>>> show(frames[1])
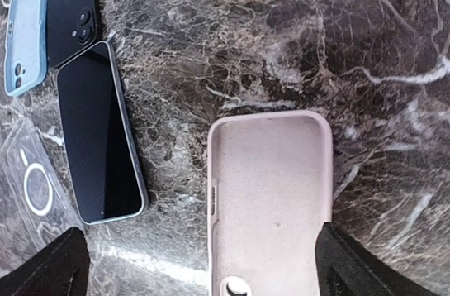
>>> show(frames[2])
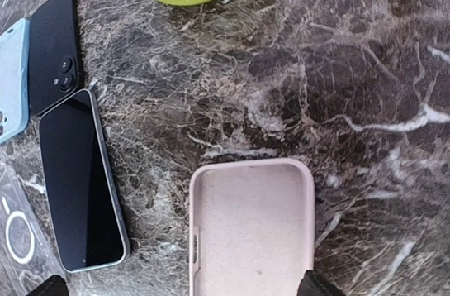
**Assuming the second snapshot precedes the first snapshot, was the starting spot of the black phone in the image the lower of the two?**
yes

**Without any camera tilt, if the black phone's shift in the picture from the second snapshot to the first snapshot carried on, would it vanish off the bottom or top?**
top

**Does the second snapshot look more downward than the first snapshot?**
no

